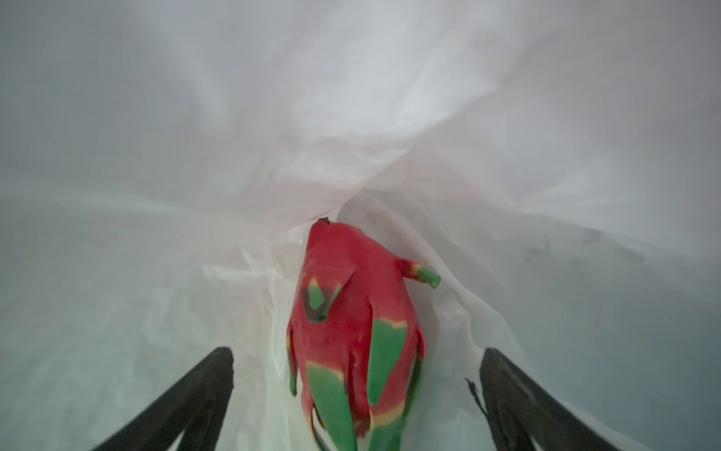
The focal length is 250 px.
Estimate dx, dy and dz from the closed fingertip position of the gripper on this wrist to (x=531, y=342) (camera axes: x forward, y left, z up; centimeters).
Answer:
(8.2, -12.2, -3.0)

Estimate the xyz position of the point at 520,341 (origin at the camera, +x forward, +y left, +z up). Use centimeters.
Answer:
(17.8, -11.4, -8.1)

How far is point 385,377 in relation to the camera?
123mm

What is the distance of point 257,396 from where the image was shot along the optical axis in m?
0.196

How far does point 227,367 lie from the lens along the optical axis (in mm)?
91

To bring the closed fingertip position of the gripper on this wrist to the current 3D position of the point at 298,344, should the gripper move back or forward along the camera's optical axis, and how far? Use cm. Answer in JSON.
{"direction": "forward", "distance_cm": 4.1}

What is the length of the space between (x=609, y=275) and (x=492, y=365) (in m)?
0.156

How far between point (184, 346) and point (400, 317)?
181mm

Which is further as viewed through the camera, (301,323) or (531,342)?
(531,342)

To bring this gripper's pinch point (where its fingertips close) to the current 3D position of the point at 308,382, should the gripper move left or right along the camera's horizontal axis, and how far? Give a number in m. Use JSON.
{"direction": "left", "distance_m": 0.024}

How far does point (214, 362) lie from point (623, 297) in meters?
0.242

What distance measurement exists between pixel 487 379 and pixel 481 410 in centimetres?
9.5

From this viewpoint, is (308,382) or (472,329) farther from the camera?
(472,329)

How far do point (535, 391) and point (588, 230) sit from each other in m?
0.175

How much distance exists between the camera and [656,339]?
158 millimetres

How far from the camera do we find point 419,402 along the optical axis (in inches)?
6.72

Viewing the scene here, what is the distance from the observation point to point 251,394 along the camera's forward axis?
0.196 meters

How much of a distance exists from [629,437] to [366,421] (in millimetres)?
161

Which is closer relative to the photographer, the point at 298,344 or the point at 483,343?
the point at 298,344

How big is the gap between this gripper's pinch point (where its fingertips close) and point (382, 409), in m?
0.044

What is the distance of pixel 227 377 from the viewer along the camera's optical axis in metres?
0.092

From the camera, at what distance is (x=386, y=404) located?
12.1cm

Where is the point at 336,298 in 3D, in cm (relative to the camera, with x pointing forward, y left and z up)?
(13.5, 1.1, -3.9)

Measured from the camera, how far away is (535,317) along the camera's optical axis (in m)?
0.180

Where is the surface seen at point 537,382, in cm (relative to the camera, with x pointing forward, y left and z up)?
(16.7, -11.8, -10.1)
